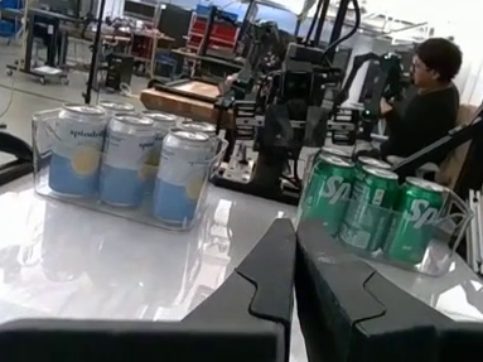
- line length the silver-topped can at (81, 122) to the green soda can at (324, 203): 35.9 cm.
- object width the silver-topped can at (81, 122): 6.0 cm.
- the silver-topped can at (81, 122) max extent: 12.5 cm.
